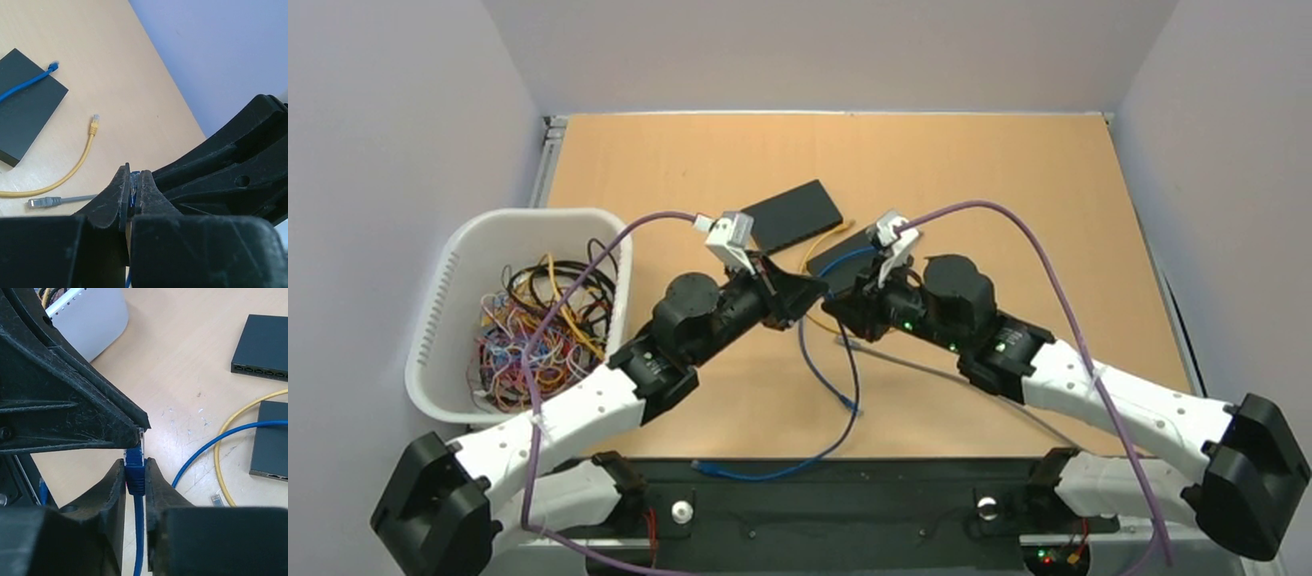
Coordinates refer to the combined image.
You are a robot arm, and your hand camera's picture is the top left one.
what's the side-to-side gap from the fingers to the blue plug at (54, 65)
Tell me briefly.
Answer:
Estimate: 6.0 in left.
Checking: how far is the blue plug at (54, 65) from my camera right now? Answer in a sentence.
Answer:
The camera is 16.2 in from the blue plug at (54, 65).
